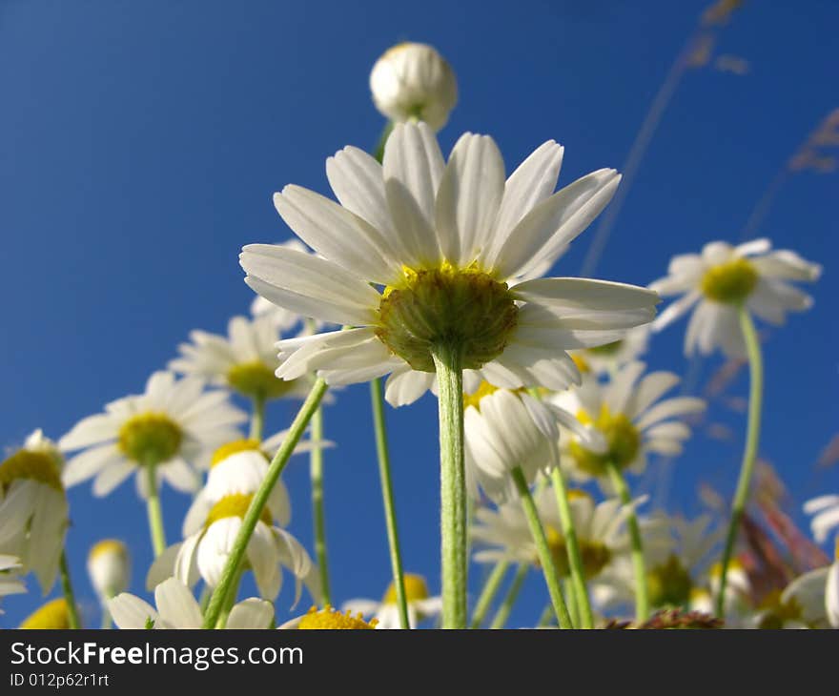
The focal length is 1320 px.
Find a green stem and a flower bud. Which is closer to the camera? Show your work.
Green stem: at (747, 451), depth ≈ 19.0 cm
Flower bud: at (414, 85), depth ≈ 15.9 cm
Comparison: 15.9 < 19.0
Closer: flower bud
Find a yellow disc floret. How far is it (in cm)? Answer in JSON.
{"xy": [446, 315], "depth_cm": 11.4}
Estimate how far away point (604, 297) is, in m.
0.11
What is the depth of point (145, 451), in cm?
21.0
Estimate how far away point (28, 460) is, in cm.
15.0
